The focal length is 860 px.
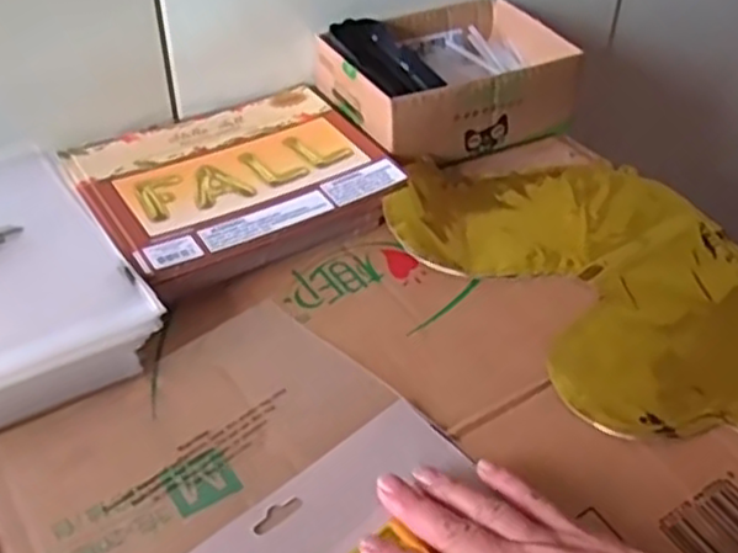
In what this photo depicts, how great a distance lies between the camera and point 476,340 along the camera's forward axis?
53.8 cm

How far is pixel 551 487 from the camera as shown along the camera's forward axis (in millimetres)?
456

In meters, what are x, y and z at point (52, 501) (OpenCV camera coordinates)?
(-0.160, 0.114, 0.451)

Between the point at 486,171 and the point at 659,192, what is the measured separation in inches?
5.42

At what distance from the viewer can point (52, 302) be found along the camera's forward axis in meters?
0.52

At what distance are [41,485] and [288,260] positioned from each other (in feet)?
0.68

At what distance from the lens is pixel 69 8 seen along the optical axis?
0.75 meters

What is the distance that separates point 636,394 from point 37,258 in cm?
37.8

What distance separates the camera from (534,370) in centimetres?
51.3

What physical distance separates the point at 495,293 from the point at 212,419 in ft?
0.66

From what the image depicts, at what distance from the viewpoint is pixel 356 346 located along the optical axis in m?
0.53

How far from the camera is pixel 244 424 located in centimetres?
48.6

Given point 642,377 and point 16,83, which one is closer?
point 642,377

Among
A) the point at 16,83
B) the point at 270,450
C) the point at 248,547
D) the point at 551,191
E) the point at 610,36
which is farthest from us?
the point at 610,36

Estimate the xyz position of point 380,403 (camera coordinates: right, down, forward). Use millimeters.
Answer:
(7, 72, 489)

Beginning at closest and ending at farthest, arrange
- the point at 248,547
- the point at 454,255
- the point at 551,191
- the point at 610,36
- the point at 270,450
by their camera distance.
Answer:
1. the point at 248,547
2. the point at 270,450
3. the point at 454,255
4. the point at 551,191
5. the point at 610,36

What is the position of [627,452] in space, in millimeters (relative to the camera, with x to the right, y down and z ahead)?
(144, 98, 471)

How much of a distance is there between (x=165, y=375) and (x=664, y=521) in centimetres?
29.4

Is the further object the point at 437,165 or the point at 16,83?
the point at 16,83

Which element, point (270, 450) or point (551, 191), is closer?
point (270, 450)

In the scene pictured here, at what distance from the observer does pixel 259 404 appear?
0.50 metres

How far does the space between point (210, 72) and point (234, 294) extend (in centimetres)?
25.6

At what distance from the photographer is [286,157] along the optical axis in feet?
2.11
